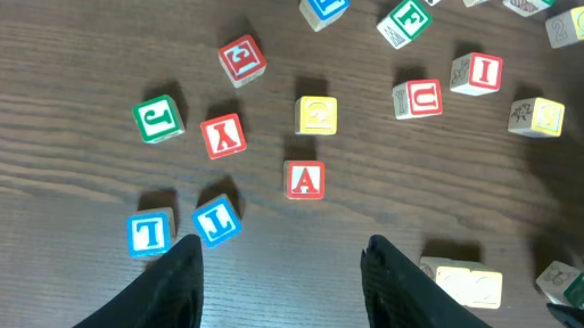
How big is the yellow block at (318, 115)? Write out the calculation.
Physical size ≈ 3.1 cm
Edges: (298, 115), (336, 115)
Size in pixels = 336 - 298 = 38 px
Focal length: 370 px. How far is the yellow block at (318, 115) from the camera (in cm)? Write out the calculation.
Depth = focal length · physical size / size in pixels = 370 · 3.1 / 38 = 30.2 cm
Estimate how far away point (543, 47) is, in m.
0.367
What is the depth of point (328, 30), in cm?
34.2
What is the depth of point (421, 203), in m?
0.341
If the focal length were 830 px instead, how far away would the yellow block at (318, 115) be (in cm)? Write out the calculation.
Depth = focal length · physical size / size in pixels = 830 · 3.1 / 38 = 67.7 cm
